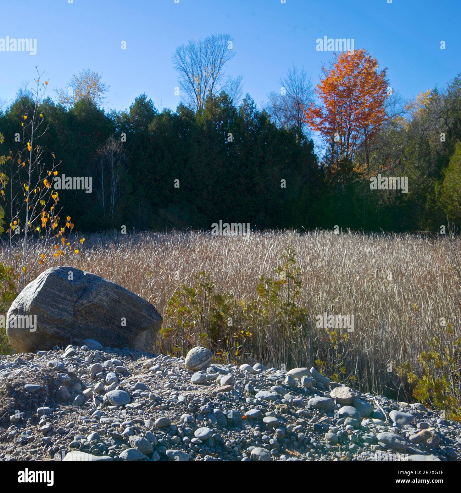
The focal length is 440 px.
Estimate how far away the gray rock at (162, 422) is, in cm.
223.6
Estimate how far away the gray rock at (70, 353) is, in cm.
322.3
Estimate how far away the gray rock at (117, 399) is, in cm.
247.1
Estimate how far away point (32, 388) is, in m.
2.46
